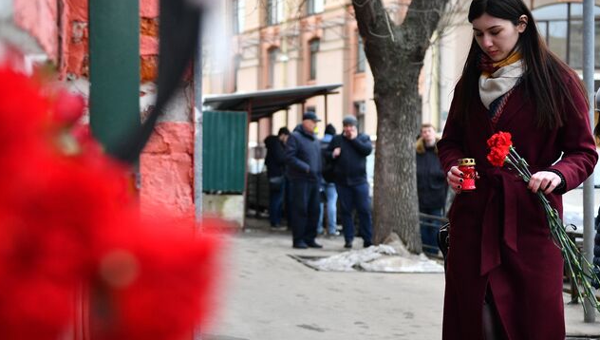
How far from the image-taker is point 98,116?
2.84 meters

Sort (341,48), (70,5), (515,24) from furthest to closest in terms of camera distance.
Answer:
(341,48)
(515,24)
(70,5)

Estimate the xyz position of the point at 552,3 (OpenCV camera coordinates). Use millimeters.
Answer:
(7751, -5123, 30609)

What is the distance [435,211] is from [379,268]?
2.97 meters

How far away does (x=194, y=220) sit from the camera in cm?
354

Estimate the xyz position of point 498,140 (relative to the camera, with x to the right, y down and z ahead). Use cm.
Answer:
(75, -11, 373)

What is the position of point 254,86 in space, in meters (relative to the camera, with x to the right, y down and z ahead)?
(-1.99, -3.66, 44.01)

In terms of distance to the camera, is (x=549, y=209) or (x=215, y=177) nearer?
(x=549, y=209)

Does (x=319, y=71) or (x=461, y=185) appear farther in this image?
(x=319, y=71)

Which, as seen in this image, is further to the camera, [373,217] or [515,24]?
[373,217]

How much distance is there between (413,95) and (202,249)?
11308 millimetres

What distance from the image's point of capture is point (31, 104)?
0.81 meters

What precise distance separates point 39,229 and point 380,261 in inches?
410

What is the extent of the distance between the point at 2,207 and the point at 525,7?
3417 millimetres

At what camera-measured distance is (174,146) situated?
12.1 feet

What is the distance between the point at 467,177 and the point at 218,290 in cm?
300

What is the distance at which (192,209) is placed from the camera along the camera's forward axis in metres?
3.66

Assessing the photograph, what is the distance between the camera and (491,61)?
4.01 metres

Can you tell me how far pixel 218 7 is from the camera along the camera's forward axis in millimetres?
1020

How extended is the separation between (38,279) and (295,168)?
14.0 m

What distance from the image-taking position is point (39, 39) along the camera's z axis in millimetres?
2146

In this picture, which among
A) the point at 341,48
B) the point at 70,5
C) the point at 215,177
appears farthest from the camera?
the point at 341,48

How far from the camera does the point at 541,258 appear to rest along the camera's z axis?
151 inches
